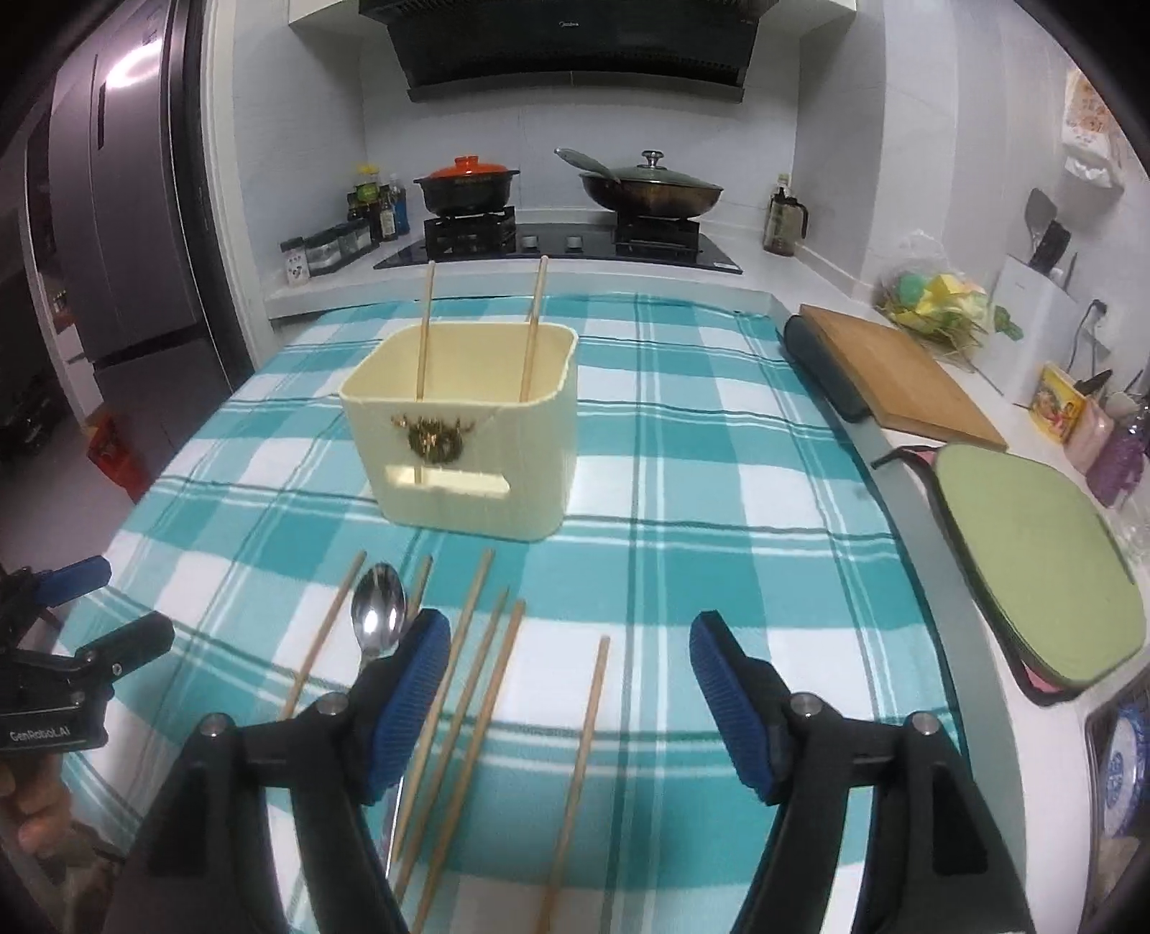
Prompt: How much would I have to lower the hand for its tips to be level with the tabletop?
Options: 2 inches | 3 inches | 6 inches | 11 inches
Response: 6 inches

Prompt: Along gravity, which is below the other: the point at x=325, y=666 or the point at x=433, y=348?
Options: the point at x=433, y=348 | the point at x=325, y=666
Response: the point at x=325, y=666

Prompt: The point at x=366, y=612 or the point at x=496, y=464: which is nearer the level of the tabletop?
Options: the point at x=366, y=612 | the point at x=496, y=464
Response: the point at x=366, y=612

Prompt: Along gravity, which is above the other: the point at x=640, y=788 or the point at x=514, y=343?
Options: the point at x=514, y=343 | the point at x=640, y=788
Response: the point at x=514, y=343

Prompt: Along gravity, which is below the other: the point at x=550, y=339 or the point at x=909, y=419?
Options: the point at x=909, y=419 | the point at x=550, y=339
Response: the point at x=909, y=419

